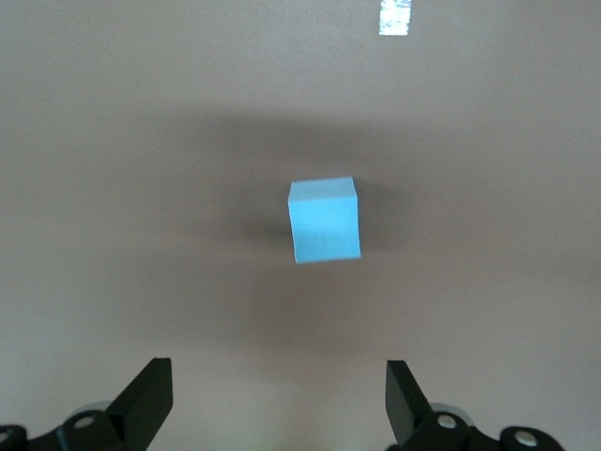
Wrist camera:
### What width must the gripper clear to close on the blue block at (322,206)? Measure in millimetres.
Around 57 millimetres across.

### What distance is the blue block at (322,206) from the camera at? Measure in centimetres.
I'd say 31.5 centimetres.

